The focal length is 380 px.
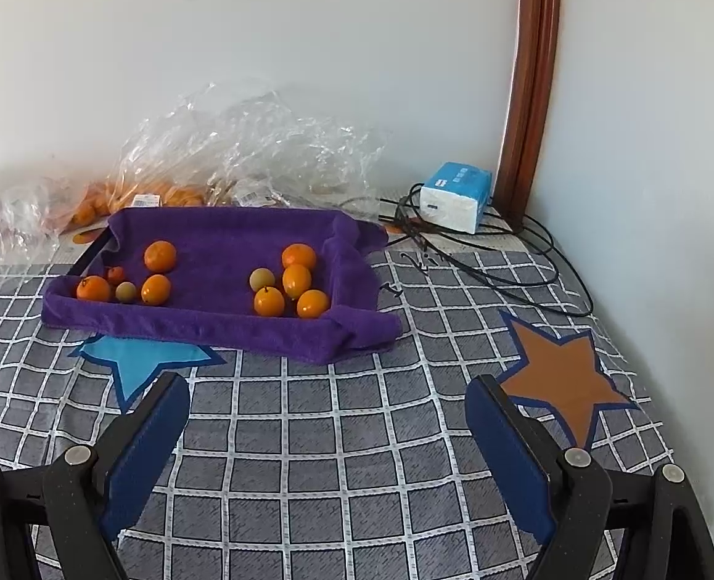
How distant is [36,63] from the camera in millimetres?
399

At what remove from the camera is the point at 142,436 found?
0.075m

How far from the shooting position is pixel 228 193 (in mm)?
515

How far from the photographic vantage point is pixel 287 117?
1.769 feet

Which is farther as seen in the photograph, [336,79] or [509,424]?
[336,79]

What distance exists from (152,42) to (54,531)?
0.655 m

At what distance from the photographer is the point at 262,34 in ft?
1.570

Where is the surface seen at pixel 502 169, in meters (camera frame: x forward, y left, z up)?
(0.663, -0.281, 0.225)

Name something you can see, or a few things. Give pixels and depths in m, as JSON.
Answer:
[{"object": "purple towel", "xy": [209, 330], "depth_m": 0.338}, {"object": "tissue box", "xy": [456, 197], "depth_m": 0.519}, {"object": "pale green-brown fruit", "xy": [126, 291], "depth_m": 0.369}]

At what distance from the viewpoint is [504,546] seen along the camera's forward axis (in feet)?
0.695

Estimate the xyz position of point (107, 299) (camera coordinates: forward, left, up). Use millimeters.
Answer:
(358, 276, -13)

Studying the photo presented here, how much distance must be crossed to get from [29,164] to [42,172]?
0.040m

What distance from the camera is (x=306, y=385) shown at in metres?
0.323

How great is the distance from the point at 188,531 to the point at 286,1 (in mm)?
658

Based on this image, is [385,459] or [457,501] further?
[385,459]

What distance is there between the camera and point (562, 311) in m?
0.423

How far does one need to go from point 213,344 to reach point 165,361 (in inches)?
2.01

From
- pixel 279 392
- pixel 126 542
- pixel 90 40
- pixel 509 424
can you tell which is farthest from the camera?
pixel 90 40
